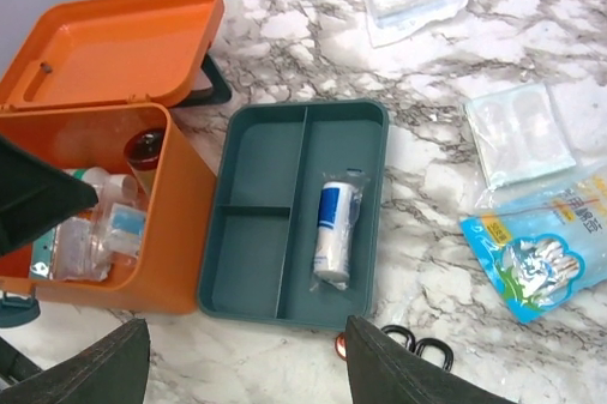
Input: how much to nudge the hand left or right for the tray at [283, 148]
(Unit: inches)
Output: Right: 1.1 in
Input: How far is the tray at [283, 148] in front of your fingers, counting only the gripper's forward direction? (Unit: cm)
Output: 31.7 cm
